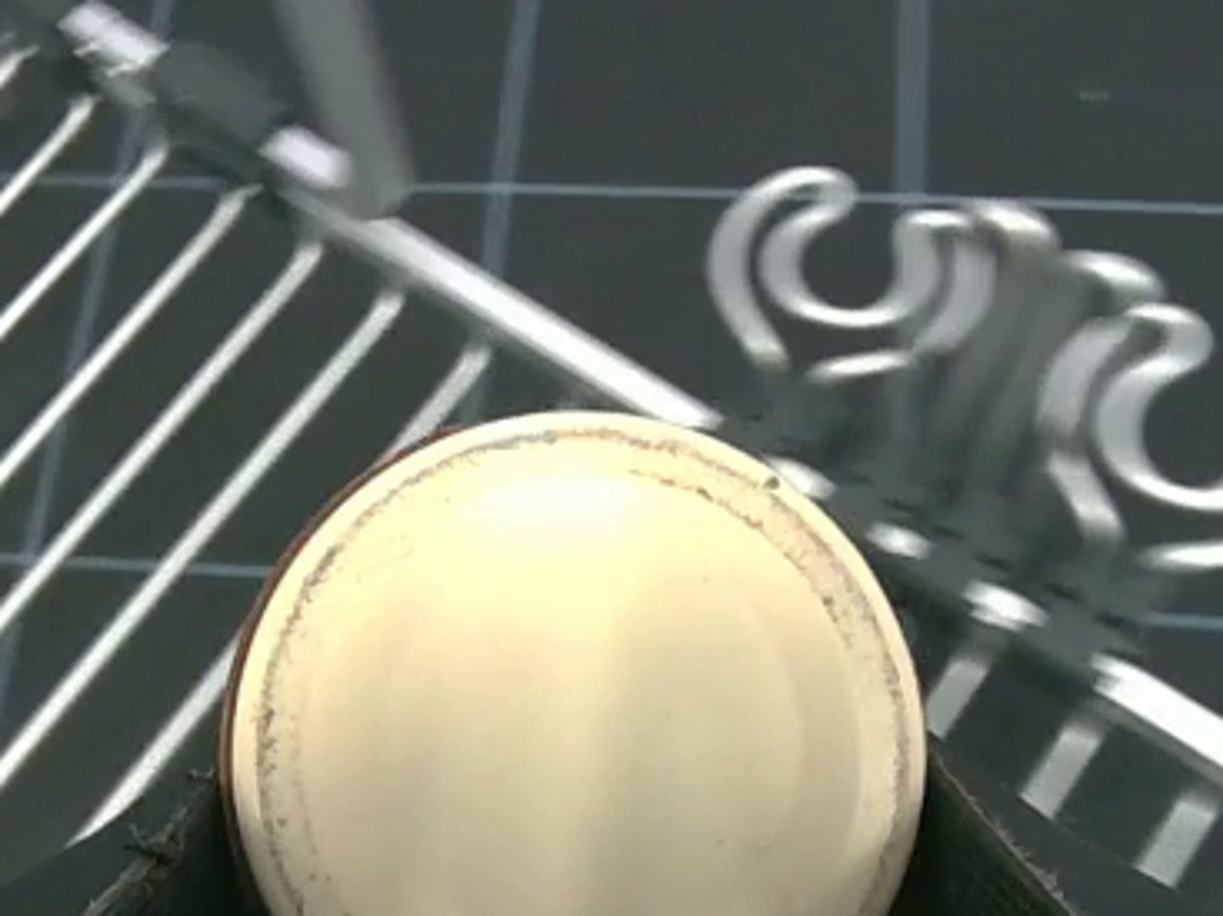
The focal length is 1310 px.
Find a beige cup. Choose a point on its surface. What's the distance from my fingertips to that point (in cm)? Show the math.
Where the fingertips would meet: pixel (583, 777), depth ≈ 14.9 cm
Beige cup: pixel (578, 751), depth ≈ 12.3 cm
Forward = object depth - fingertip depth = 12.3 - 14.9 = -2.6 cm
Right of the fingertips ≈ 0.0 cm
Down from the fingertips ≈ -0.6 cm
Total distance = √(forward² + right² + down²) = √((-2.6)² + 0.0² + (-0.6)²) = 2.7 cm
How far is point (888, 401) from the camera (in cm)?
23.1
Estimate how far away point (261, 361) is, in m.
0.325
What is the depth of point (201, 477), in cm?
31.7
